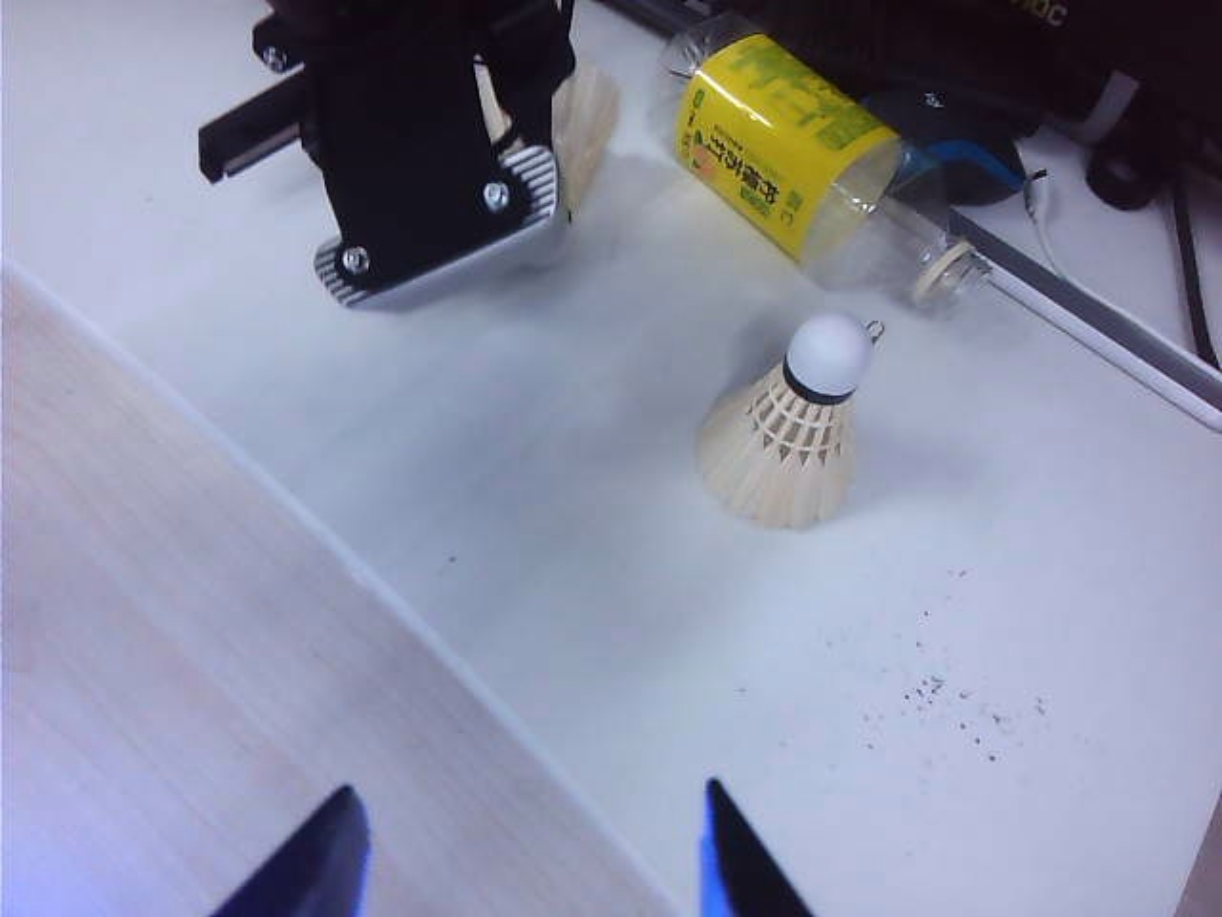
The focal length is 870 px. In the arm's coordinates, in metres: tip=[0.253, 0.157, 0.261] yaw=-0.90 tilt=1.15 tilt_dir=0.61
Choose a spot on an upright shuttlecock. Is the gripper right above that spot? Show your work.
Upright shuttlecock: at (783, 446)
Spot straight below the gripper: below the image
Offset right in the image ≈ 0.084 m
Offset up in the image ≈ 0.154 m
Image right, in the arm's axes = (cos(yaw), sin(yaw)) = (cos(-0.90), sin(-0.90)) = (0.622, -0.783)
Image up, in the arm's axes = (-sin(yaw), cos(yaw)) = (0.783, 0.622)
Move = offset right × image right + offset up × image up = 0.084 × (0.622, -0.783) + 0.154 × (0.783, 0.622) = (0.173, 0.030) m
New position = tip + move = (0.253, 0.157) + (0.173, 0.030) = (0.426, 0.187) m
Length of the move = √(0.173² + 0.030²) = 0.176 m
Lined up (within 0.02 m)? 0.176 ≥ 0.02, so no
